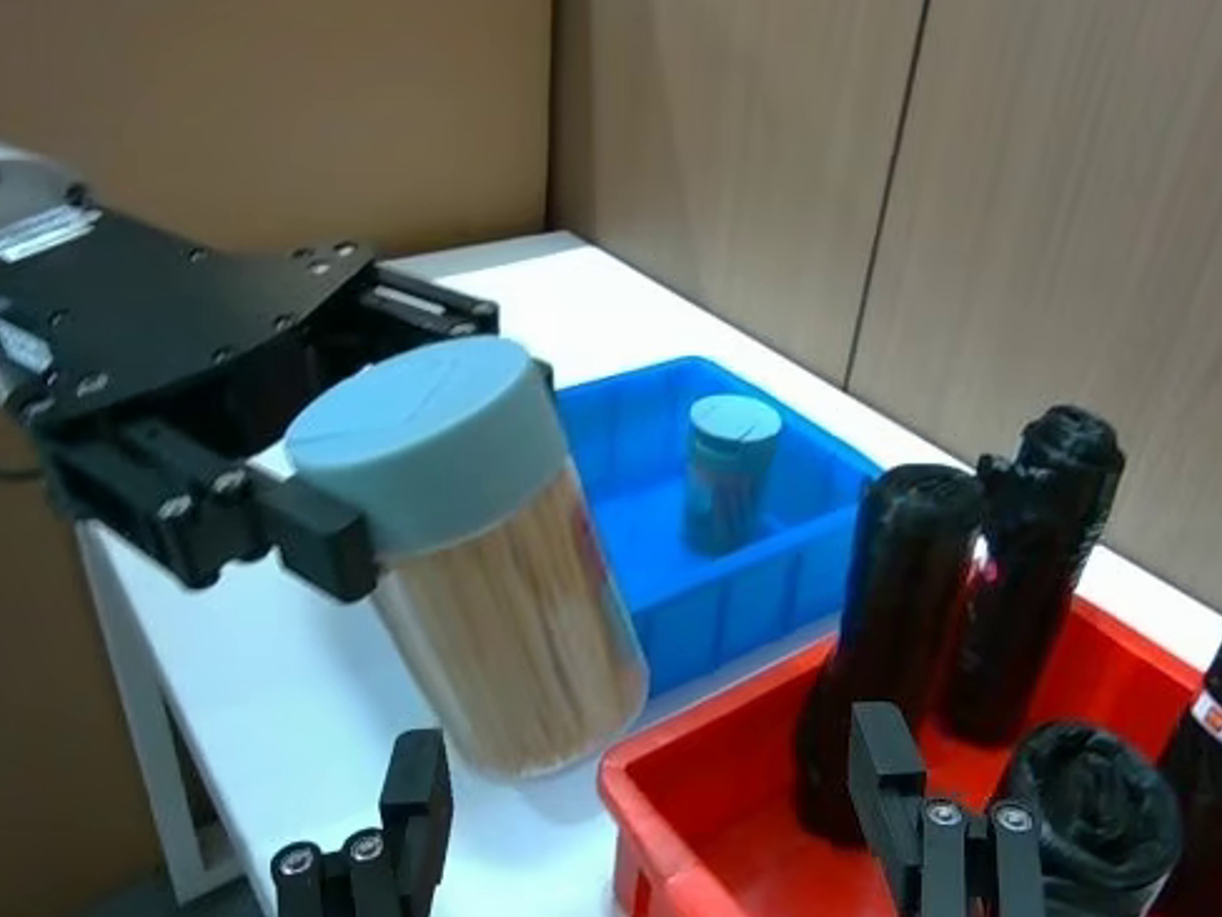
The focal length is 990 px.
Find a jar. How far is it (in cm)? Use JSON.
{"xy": [439, 442], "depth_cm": 16.5}
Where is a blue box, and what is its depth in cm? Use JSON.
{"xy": [699, 610], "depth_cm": 44.8}
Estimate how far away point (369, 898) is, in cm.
13.3
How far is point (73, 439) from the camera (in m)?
0.187
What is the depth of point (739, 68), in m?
0.737
